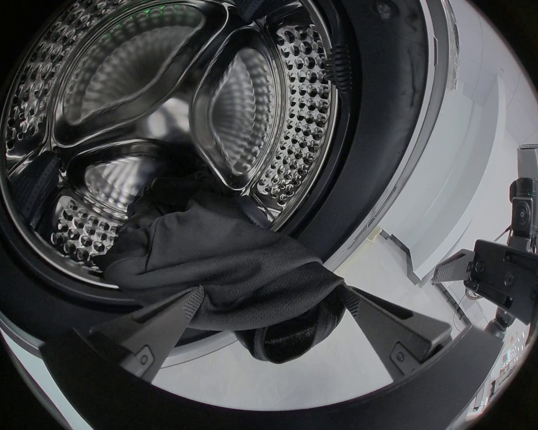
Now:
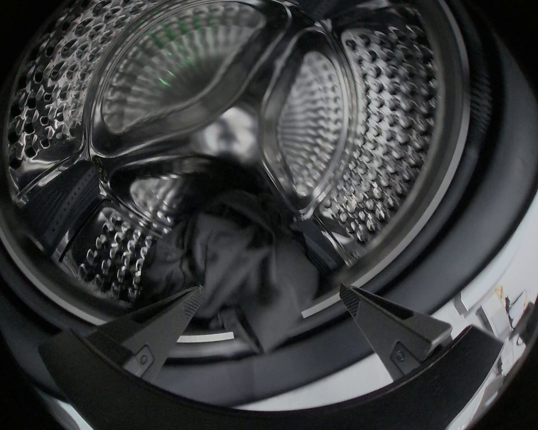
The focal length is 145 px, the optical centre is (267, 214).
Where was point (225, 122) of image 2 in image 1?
[166, 110]
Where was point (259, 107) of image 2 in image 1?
[193, 96]
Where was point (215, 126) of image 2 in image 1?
[157, 114]
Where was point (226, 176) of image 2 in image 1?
[168, 158]
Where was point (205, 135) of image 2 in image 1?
[148, 123]
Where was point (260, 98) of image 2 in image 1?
[194, 90]
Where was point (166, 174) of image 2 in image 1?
[116, 159]
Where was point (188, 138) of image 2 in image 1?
[134, 126]
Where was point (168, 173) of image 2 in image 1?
[117, 158]
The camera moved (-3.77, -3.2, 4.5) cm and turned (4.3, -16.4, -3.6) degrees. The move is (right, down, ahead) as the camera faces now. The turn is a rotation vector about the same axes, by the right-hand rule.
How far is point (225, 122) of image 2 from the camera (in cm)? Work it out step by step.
In image 1: (166, 110)
Lens distortion: too large to triangulate
Depth by eye: about 17.7 cm
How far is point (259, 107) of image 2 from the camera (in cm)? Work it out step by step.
In image 1: (193, 96)
Lens distortion: too large to triangulate
Depth by eye: about 17.2 cm
